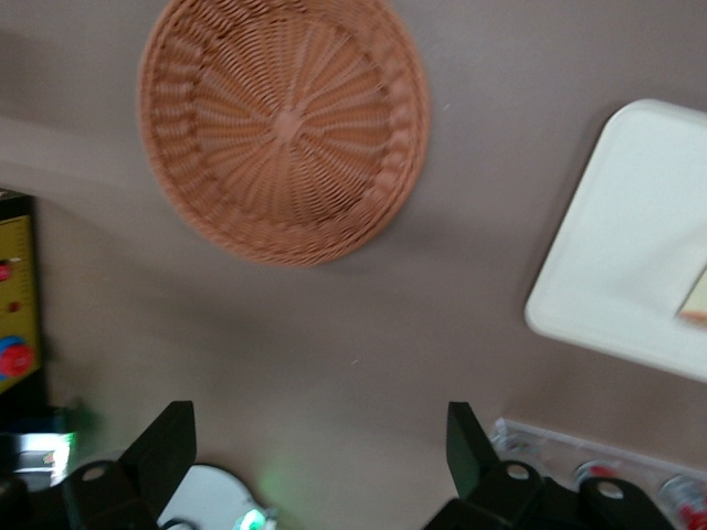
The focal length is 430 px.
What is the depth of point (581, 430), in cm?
55.3
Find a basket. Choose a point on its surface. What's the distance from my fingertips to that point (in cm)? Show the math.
Where the fingertips would meet: at (324, 408), depth ≈ 16.3 cm
Basket: at (285, 107), depth ≈ 45.6 cm
Forward = object depth - fingertip depth = 45.6 - 16.3 = 29.3 cm
Right of the fingertips ≈ -6.4 cm
Down from the fingertips ≈ -22.7 cm
Total distance = √(forward² + right² + down²) = √(29.3² + (-6.4)² + (-22.7)²) = 37.6 cm
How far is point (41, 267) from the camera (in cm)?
57.0
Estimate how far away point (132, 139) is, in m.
0.497
